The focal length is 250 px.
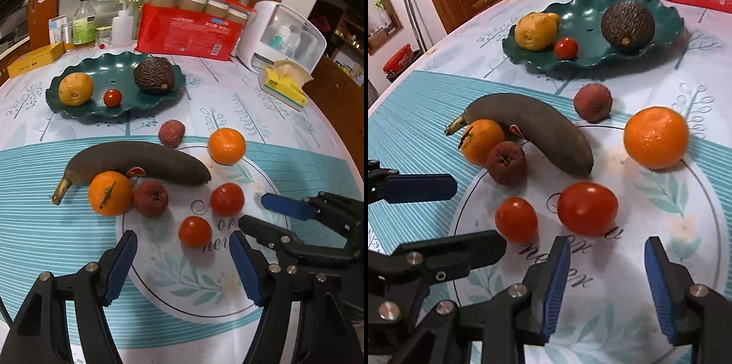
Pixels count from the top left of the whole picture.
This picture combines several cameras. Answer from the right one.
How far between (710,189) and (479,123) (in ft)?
0.598

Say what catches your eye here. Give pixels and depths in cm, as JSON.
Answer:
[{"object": "banana", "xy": [540, 132], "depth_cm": 17.8}, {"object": "smaller tomato", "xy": [516, 219], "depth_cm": 15.2}, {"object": "larger tomato", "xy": [587, 207], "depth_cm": 13.7}]

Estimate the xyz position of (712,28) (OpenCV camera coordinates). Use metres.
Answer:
(0.218, -0.224, 0.250)

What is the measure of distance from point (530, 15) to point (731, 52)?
0.834 feet

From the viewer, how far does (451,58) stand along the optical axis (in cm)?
39.4

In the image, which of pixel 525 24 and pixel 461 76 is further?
pixel 461 76

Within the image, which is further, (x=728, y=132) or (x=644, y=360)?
(x=728, y=132)

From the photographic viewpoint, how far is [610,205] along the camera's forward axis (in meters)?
0.138

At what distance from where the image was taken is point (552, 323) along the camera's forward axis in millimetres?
78

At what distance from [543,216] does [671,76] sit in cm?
18.3

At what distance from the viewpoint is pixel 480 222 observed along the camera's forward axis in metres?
0.186

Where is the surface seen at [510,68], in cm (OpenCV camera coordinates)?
(-5.7, -14.4, 29.8)

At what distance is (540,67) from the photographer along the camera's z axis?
23.6 centimetres

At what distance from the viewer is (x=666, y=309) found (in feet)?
0.231

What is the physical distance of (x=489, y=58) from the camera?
0.336m

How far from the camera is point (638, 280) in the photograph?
0.131 metres

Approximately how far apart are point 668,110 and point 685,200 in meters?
0.062

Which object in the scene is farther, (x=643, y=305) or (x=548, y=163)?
(x=548, y=163)
